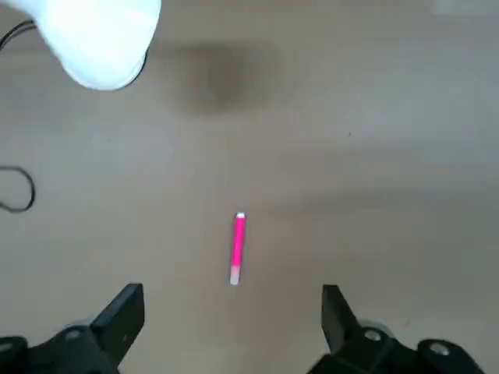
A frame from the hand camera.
### In the wrist camera's image, what's the vertical gap between the white desk lamp located at (x=99, y=39) and the gripper's pointing direction?
Options: up 16 centimeters | down 16 centimeters
up 16 centimeters

### Relative to the gripper, how far over to the left or right is the white desk lamp located at (x=99, y=39)?
Options: left 11 centimeters | right 11 centimeters
left 11 centimeters

### Measure the gap from the fingertips to the pink marker located at (x=239, y=225).
Options: 26 centimeters | 38 centimeters
38 centimeters

### How far must the end effector move forward until its tips are level with the white desk lamp located at (x=99, y=39)?
Options: 5 centimeters | 2 centimeters | 9 centimeters
9 centimeters

